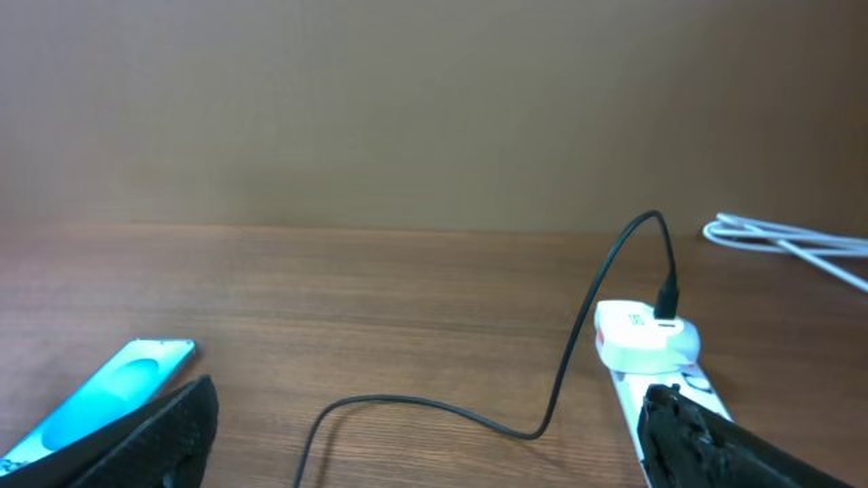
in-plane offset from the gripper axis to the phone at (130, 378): 24.8 centimeters left and 18.1 centimeters down
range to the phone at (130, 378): 36.0 centimeters
